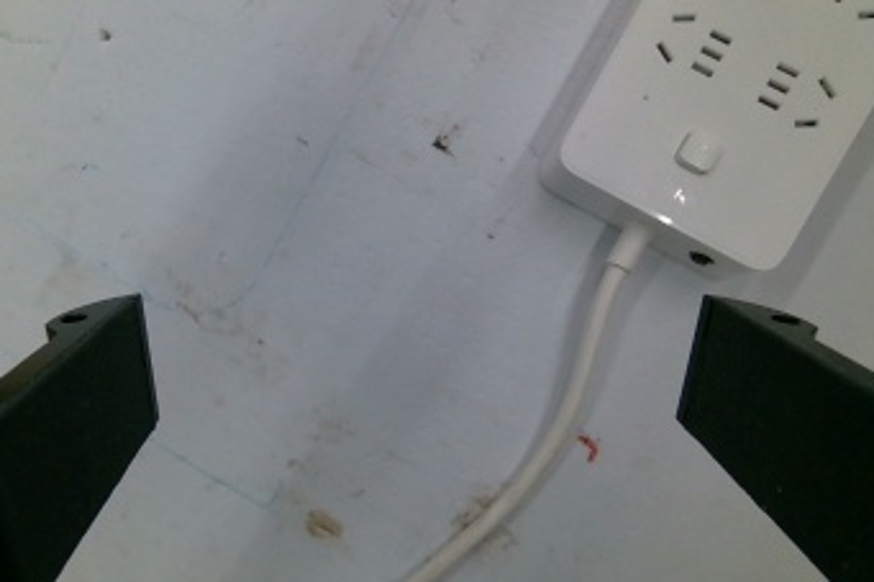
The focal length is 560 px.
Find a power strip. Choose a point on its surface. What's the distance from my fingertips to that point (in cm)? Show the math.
Where the fingertips would meet: pixel (416, 317), depth: about 11.2 cm
Power strip: pixel (739, 85), depth: about 19.2 cm
Forward = object depth - fingertip depth = 19.2 - 11.2 = 8.0 cm
Right of the fingertips: about 12.0 cm
Down from the fingertips: about -7.9 cm
Total distance = sqrt(forward^2 + right^2 + down^2) = sqrt(8.0^2 + 12.0^2 + (-7.9)^2) = 16.4 cm
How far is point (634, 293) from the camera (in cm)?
22.2
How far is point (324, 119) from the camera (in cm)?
23.3
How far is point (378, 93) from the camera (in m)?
0.231
